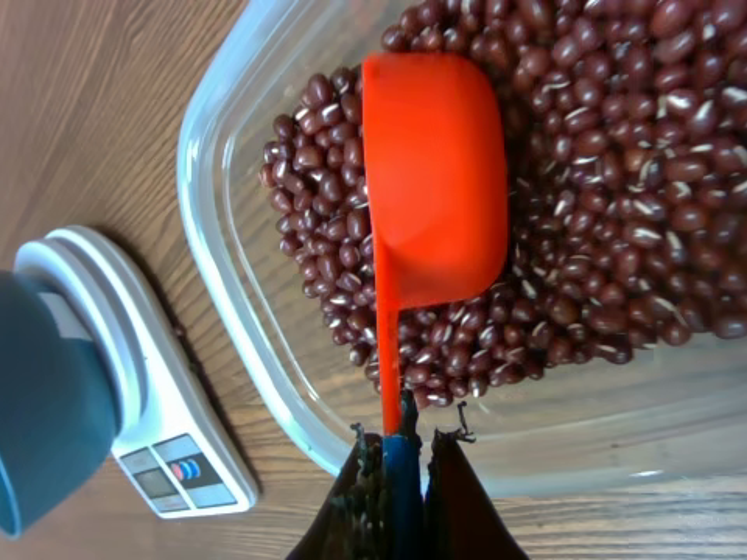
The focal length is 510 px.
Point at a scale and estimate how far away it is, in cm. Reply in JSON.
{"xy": [175, 451], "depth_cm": 33.2}
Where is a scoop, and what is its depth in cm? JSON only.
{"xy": [434, 154], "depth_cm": 10.3}
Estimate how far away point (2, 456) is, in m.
0.247
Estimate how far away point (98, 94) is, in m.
0.295
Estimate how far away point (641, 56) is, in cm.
9.6
